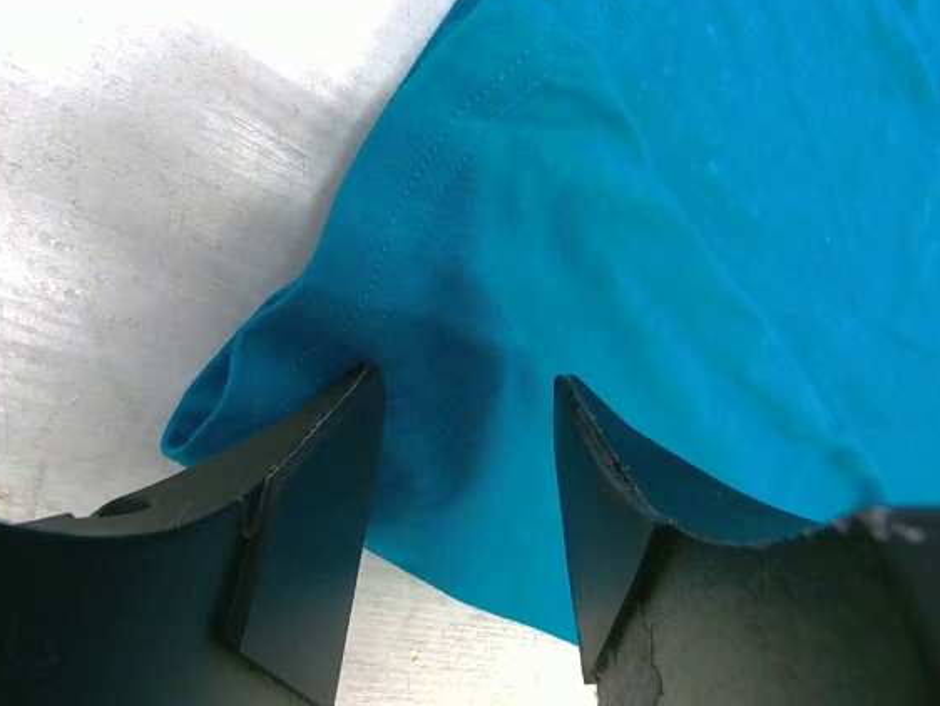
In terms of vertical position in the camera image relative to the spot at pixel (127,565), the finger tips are further up.
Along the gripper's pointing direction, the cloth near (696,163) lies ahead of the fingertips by 67mm.
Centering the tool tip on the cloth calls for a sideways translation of 62mm right.
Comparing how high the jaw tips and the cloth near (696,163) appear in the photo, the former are lower.
